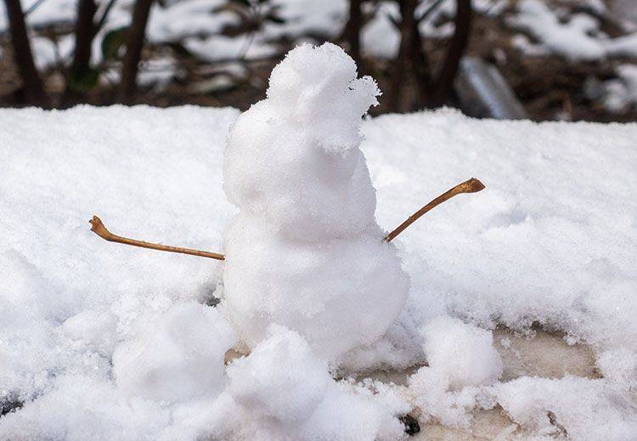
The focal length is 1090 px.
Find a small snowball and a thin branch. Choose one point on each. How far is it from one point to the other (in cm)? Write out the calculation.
Small snowball: at (176, 355), depth ~ 55.2 cm
Thin branch: at (146, 245), depth ~ 59.7 cm
Gap across the image ~ 5.9 cm
Depth gap = 59.7 - 55.2 = 4.5 cm
Total distance = sqrt(gap across the image**2 + depth gap**2) = sqrt(5.9**2 + 4.5**2) = 7.4 cm
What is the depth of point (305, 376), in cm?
54.7
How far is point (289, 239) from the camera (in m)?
0.575
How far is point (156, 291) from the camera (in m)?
0.646
